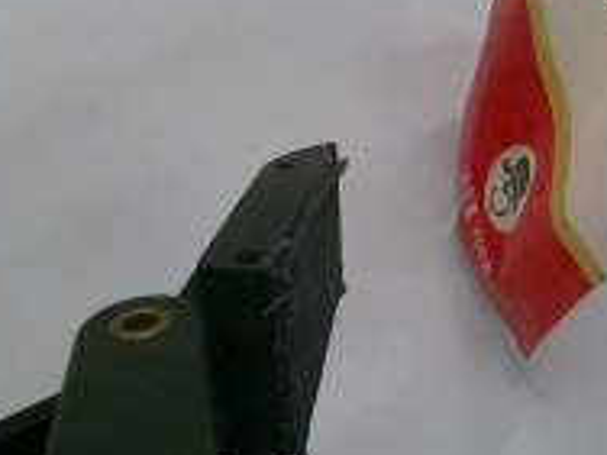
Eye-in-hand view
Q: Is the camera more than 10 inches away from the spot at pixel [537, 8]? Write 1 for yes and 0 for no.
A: 0
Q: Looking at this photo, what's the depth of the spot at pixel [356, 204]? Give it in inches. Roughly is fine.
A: 8 inches
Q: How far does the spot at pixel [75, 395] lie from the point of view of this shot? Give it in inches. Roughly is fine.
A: 3 inches
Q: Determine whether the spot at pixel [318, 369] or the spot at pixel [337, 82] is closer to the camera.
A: the spot at pixel [318, 369]
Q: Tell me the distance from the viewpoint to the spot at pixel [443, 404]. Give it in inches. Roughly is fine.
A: 7 inches
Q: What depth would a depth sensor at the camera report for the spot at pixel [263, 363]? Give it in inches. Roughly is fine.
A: 3 inches
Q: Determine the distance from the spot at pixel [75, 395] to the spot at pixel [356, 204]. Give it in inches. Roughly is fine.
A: 6 inches
